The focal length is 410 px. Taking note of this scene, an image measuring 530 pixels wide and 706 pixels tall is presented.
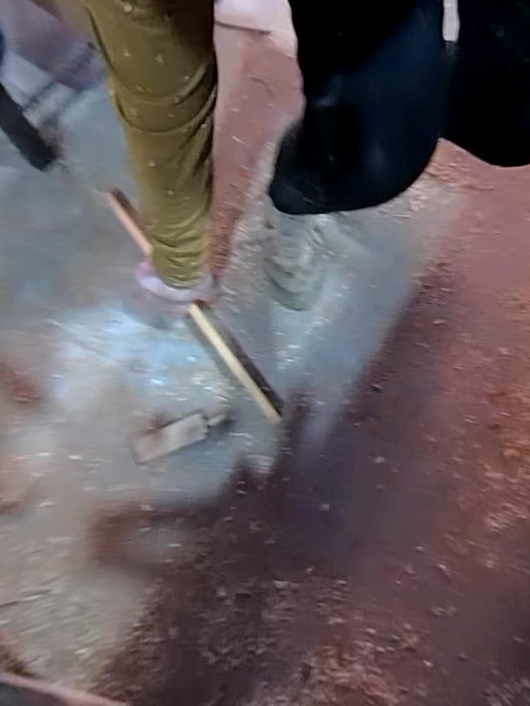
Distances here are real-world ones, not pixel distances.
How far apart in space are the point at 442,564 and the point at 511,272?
50.2 centimetres

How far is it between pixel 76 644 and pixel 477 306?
0.82 metres

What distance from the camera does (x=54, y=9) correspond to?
69.7 centimetres

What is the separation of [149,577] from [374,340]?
512 mm

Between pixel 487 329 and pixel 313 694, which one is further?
pixel 487 329

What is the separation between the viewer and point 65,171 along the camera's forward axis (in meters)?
0.76

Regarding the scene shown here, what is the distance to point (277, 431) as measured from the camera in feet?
2.19

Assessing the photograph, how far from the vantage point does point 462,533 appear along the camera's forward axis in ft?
2.06

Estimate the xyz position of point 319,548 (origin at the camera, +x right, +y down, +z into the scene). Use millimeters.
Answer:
(83, 295, 621)

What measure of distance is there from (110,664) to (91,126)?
0.91 meters

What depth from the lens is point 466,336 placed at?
0.70 m

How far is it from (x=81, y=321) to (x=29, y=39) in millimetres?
502

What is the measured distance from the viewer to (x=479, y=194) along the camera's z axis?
2.506ft

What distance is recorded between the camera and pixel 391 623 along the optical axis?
1.963 ft

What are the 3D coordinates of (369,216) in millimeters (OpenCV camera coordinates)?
(192, -251, 756)

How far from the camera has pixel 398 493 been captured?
63.9 centimetres

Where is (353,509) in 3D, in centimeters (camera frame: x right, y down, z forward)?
(13.5, 24.0, 63.2)

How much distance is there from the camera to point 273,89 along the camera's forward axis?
798 mm

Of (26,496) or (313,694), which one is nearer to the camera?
(313,694)

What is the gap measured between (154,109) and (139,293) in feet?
1.43
